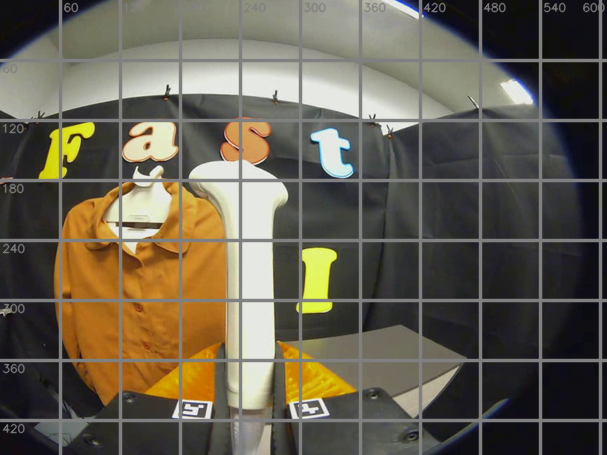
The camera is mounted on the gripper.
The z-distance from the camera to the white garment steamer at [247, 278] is 11.7 cm.
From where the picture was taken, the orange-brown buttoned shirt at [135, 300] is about 32.0 cm away.
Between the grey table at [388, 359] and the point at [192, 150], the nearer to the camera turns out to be the grey table at [388, 359].
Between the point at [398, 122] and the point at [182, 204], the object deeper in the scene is the point at [398, 122].
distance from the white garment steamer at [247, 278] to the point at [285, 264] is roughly 78.8 cm
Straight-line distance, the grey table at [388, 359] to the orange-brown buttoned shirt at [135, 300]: 58.2 cm.
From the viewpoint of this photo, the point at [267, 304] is 11.7 cm away.
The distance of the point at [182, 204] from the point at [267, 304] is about 34.7 cm.
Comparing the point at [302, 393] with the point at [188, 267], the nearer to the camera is the point at [302, 393].
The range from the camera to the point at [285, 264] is 89.3 cm.
